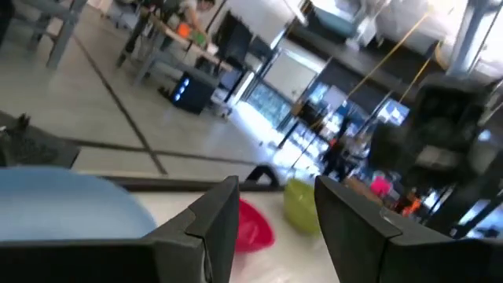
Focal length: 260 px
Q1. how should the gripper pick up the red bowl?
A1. Pinch it gently by the rim with one finger inside and one outside, and keep it level as you lift.

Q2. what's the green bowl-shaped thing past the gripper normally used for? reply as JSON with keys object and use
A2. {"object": "green bowl", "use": "holding or serving food"}

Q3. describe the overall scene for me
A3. The view is tilted and looks past two dark gripper fingers at a light surface with blue, red and green bowl-like items on it. Behind that is a busy indoor workspace with a tiled floor, desks, equipment and bright screens or windows. Much of the image is blurry.

Q4. the light blue bowl near <71, 206> less than 170 mm from the end effector fingertips
Yes or no?
A4. No.

